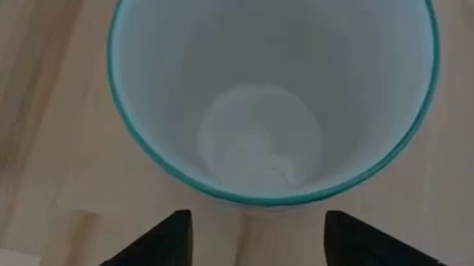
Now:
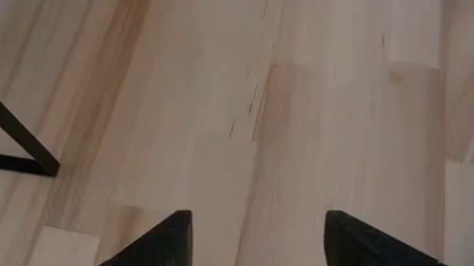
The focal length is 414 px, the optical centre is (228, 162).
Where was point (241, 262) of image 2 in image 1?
out of view
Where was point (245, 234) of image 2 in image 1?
[244, 252]
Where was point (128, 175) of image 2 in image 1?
[79, 165]
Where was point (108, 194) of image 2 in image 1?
[53, 193]
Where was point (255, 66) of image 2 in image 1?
hidden
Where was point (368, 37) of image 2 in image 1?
out of view
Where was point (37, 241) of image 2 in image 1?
out of view
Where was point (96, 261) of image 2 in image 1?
out of view
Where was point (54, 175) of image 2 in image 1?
out of view
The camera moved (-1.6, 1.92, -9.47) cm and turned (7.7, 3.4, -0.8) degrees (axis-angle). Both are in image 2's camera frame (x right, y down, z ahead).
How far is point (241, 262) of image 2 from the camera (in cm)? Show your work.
Same point in image 1: out of view, so can't triangulate
Estimated depth: about 27.7 cm
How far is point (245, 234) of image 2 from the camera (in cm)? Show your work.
Same point in image 1: (244, 252)
Lens distortion: small
Corrected for the turn = (244, 252) rotated by (-7.7, -3.4, 0.8) degrees = (218, 312)
Shift in y = 312 - 234 = 78 px
Pixels from centre = 312 - 162 = 150 px
Depth = (focal length * move down - pixels from centre * move ahead) / shift = (414 * 1.92 - 150 * (-9.47)) / 78 = (794.88 - (-1420.5)) / 78 = 2215.38 / 78 = 28.4 cm
